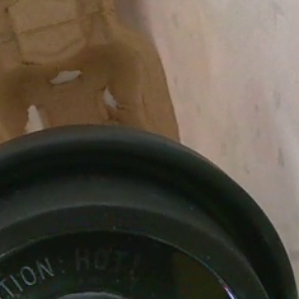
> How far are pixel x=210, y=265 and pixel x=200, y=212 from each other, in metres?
It's about 0.011 metres.
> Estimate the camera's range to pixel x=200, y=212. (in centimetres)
Roughly 8.9 centimetres.
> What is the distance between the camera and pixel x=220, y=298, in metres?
The camera is 0.086 metres from pixel x=220, y=298.
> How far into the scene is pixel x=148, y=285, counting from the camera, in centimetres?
It's about 8.3 centimetres away.
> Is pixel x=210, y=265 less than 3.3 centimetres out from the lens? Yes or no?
no
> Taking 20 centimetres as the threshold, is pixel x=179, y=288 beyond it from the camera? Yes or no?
no
